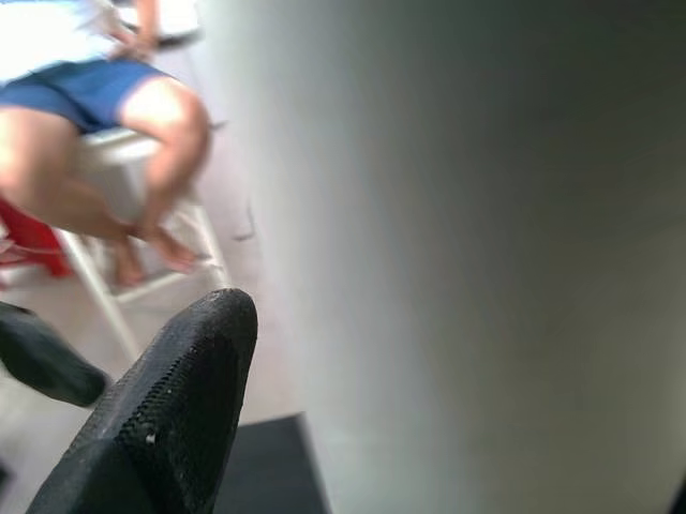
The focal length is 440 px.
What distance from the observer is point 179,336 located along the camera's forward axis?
0.249ft

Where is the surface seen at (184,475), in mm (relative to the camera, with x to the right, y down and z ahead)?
(-23, 32, 62)

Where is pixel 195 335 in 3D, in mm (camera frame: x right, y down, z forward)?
(-26, 15, 76)

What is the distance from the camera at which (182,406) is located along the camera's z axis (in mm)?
65

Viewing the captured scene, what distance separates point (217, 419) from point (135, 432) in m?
0.01

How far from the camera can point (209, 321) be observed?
8.2cm

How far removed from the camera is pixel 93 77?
0.98 m

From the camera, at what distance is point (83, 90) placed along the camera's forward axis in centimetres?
97.9

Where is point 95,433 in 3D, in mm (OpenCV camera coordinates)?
(-34, 25, 59)

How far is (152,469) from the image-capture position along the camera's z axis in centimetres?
5.9

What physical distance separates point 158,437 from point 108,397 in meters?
0.01

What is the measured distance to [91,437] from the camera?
5.8cm

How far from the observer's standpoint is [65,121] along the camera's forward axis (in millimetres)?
940

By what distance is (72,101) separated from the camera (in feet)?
3.23
